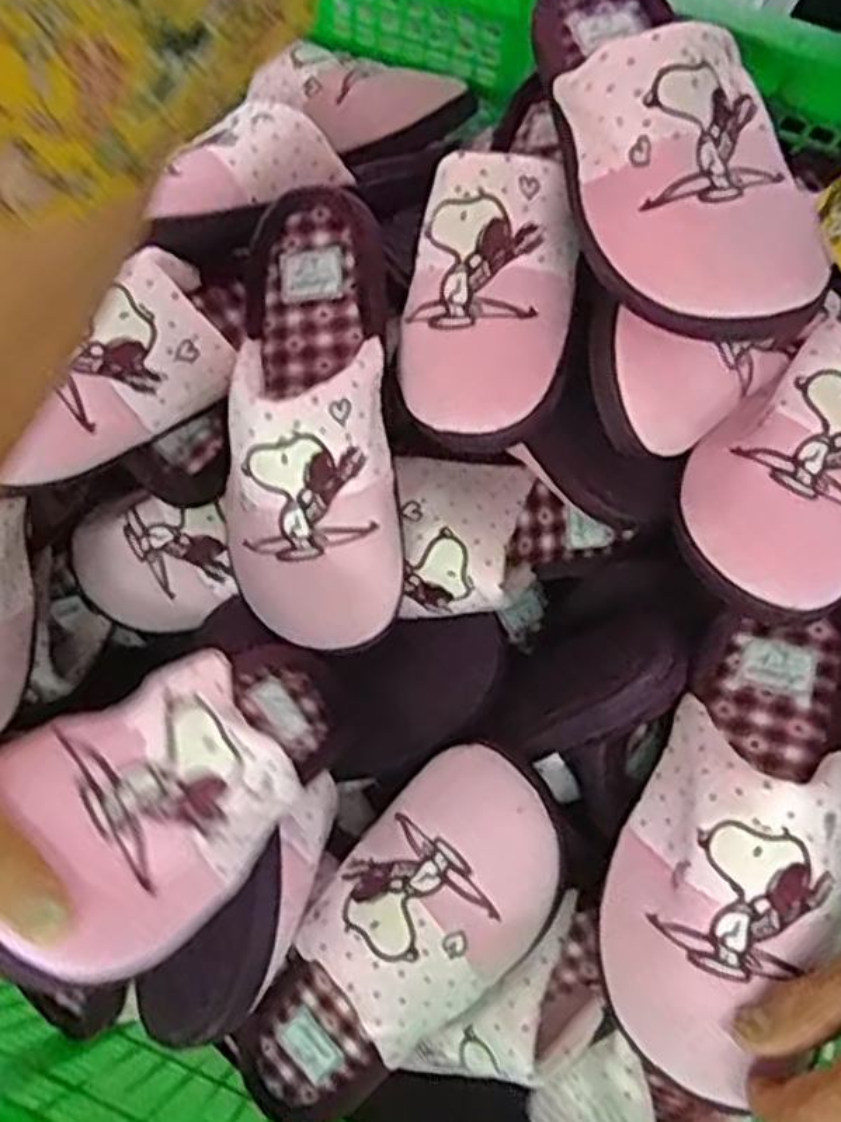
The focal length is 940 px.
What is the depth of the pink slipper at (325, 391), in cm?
49.2
